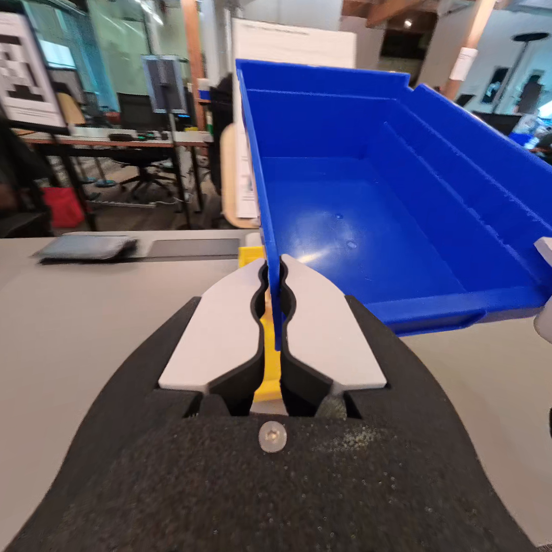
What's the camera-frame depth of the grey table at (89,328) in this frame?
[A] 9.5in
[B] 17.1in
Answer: [B]
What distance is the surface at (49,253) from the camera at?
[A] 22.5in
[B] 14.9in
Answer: [A]
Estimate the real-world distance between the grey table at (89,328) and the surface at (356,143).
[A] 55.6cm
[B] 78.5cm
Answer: [A]
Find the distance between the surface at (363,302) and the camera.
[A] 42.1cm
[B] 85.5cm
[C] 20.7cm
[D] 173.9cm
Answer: [C]
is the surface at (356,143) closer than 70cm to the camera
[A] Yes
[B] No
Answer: [A]
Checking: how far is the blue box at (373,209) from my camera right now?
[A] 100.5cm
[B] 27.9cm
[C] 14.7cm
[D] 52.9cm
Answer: [B]
